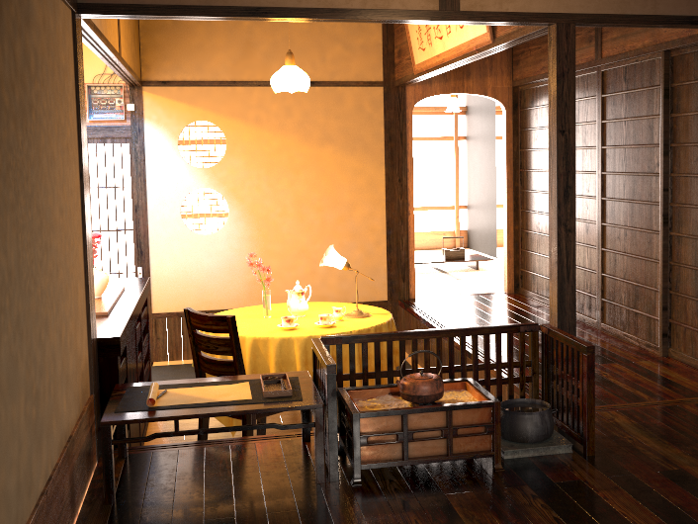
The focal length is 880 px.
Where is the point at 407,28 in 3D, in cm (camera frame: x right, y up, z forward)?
(48, 192, 711)

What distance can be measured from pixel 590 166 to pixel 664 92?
1.25 metres

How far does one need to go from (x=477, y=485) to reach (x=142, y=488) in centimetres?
138

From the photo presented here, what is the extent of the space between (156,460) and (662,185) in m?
3.55

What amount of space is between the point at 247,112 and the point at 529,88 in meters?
2.59

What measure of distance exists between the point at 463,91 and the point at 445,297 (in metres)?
1.97

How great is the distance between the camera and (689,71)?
528cm

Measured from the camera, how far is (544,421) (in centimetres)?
395

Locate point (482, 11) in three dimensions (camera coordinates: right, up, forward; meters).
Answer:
(0.65, 1.22, 4.20)

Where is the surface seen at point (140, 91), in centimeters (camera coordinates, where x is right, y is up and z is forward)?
(-181, 149, 774)

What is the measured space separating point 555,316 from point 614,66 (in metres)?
2.53

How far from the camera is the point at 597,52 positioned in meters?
6.39

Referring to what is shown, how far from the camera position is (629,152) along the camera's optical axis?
19.8ft

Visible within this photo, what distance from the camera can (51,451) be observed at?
3064 mm

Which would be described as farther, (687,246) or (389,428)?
(687,246)

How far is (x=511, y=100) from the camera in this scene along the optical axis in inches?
326

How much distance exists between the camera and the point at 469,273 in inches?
395

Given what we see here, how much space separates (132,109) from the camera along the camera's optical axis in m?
7.71

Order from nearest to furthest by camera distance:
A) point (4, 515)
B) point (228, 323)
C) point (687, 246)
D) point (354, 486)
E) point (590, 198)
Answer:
1. point (4, 515)
2. point (354, 486)
3. point (228, 323)
4. point (687, 246)
5. point (590, 198)

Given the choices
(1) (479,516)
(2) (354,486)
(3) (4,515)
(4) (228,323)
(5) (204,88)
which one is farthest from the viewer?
(5) (204,88)

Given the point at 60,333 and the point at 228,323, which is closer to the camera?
the point at 60,333

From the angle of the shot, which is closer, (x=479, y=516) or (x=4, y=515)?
(x=4, y=515)

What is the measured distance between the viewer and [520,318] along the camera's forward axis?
23.5ft
